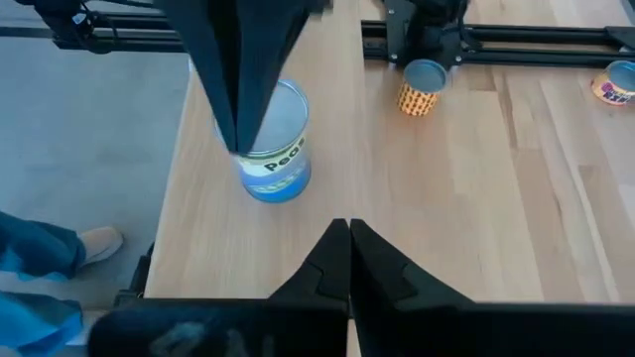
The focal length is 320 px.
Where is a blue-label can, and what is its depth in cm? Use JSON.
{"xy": [274, 168], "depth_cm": 22.9}
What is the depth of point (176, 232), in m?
0.29
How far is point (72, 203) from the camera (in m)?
1.28
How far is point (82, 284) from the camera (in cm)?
115.4
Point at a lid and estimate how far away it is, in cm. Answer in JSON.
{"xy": [424, 72], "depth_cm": 48.2}
